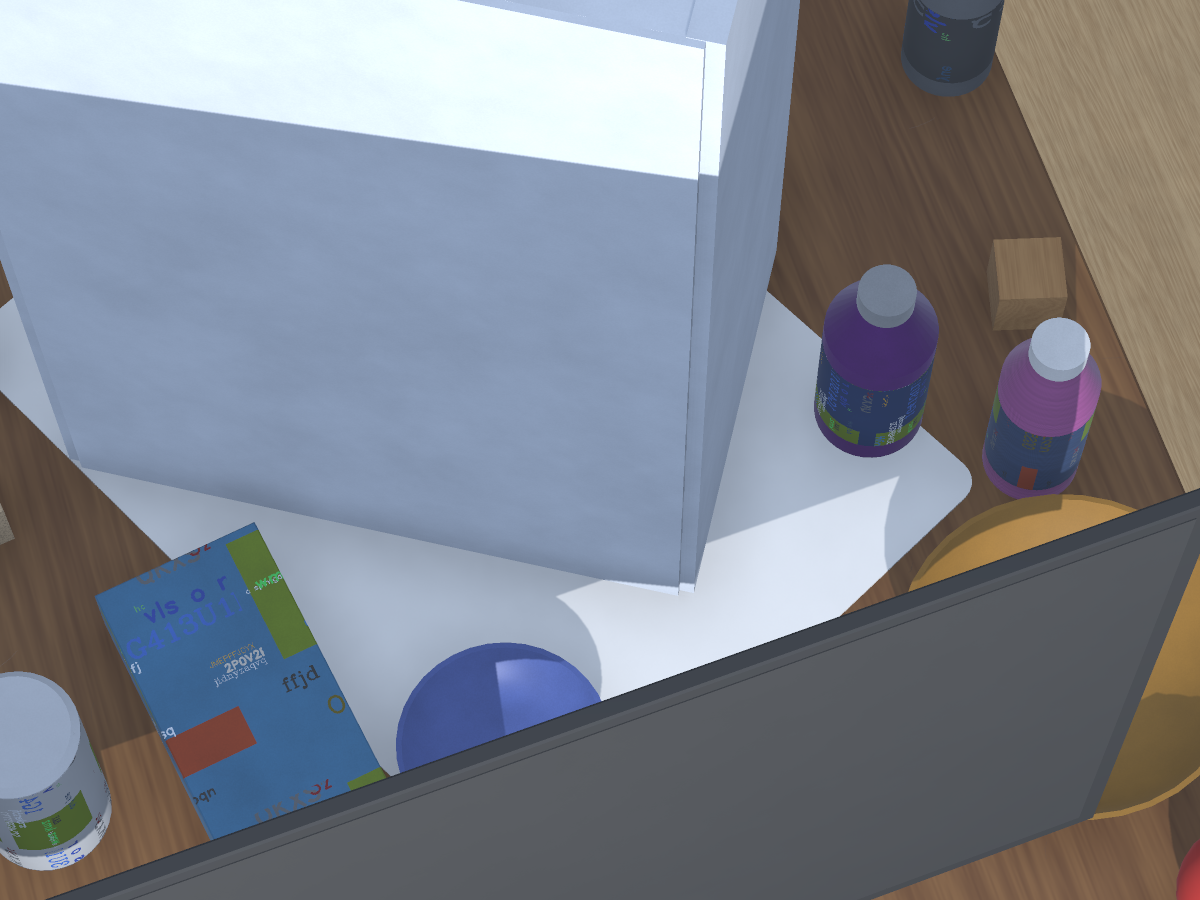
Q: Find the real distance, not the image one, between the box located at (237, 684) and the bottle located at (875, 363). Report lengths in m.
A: 0.37 m
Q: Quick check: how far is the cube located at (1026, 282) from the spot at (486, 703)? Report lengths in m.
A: 0.38 m
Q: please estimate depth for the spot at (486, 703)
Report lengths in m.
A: 1.77 m
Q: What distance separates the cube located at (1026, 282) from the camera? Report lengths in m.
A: 1.84 m
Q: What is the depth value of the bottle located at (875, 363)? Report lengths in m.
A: 1.74 m
